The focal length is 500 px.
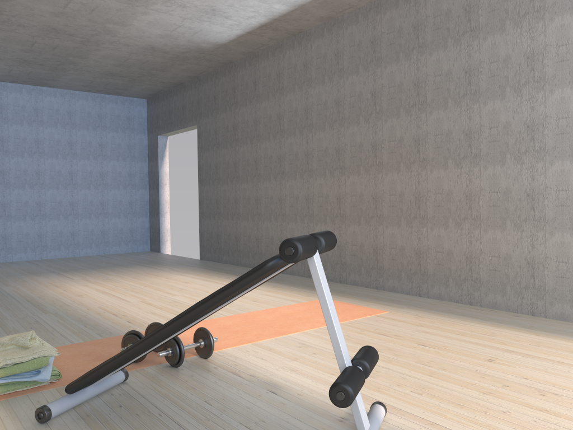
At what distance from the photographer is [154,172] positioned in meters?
8.85

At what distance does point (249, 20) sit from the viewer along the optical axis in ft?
17.0

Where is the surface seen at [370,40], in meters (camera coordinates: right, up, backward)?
(0.81, 1.69, -4.79)

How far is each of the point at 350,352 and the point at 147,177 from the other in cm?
701

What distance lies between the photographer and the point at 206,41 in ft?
19.2

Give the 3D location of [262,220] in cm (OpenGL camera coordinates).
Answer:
(-31, -7, -629)

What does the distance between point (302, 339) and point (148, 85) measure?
6123mm

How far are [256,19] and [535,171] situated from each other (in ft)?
10.3

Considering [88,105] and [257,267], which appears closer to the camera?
[257,267]

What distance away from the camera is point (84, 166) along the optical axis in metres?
8.36

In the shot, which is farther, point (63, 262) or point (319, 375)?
point (63, 262)

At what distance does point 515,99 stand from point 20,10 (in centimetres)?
458

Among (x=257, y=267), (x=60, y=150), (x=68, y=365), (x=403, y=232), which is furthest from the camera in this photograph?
(x=60, y=150)

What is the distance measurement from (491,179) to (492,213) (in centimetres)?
27

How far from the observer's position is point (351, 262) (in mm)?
5071

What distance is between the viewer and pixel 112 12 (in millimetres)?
4919

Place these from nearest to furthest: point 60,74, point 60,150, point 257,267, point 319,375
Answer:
point 257,267
point 319,375
point 60,74
point 60,150

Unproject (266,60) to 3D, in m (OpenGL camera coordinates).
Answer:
(-0.25, 1.91, -6.13)

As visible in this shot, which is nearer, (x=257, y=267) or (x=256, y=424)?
(x=257, y=267)

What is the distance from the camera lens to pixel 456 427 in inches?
74.2

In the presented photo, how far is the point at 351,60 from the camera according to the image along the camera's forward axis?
16.4ft

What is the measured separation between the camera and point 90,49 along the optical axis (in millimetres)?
6080

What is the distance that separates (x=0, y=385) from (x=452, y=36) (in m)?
3.94
